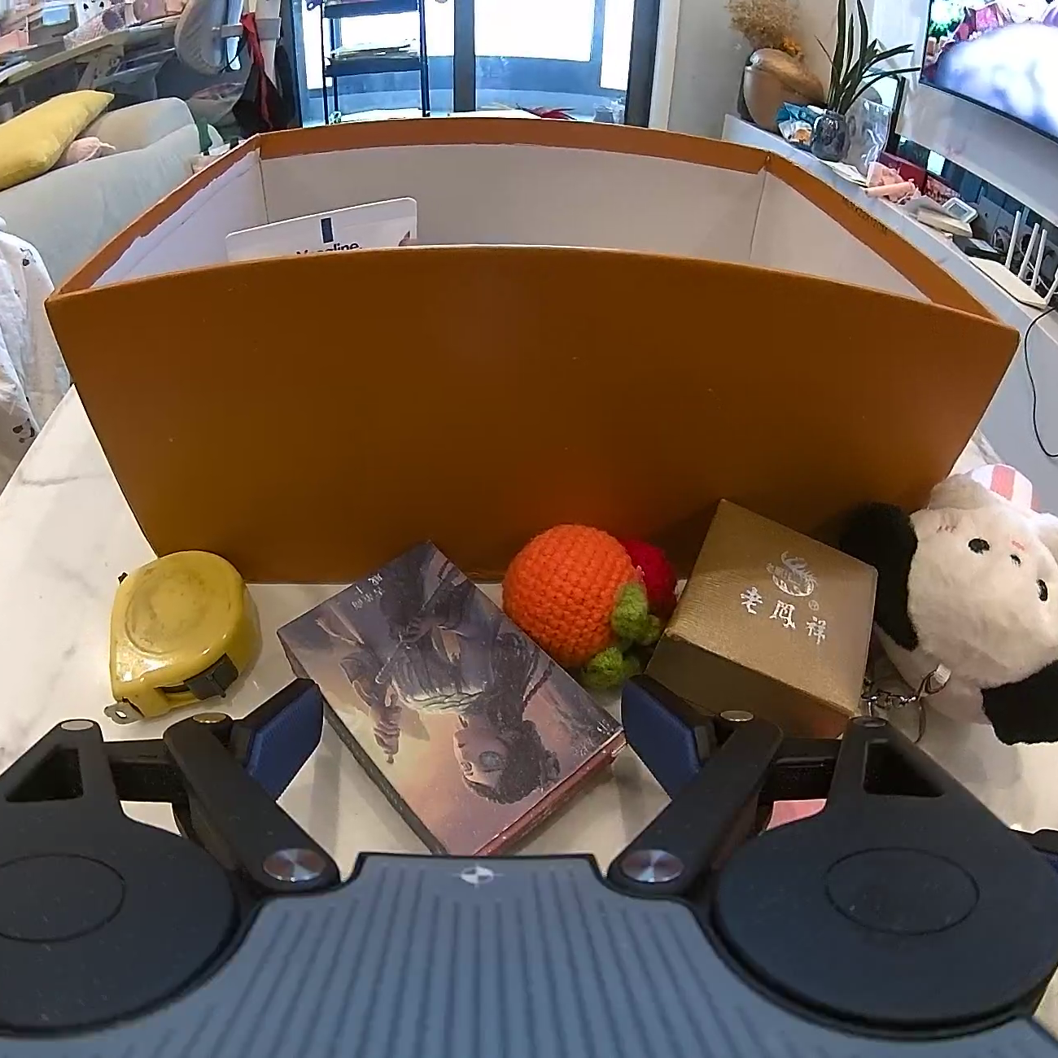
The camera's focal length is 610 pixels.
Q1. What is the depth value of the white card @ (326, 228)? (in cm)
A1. Looks like 15.7 centimeters.

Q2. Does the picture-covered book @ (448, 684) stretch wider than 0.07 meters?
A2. Nope

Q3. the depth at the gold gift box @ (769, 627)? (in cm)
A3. Around 14.7 centimeters.

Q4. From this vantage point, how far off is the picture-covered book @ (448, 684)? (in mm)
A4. I'd say 160 millimeters.

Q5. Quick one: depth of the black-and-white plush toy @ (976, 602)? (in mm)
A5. Maybe 136 millimeters.

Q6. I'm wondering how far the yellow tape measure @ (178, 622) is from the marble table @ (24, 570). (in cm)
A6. I'd say 11.3 centimeters.

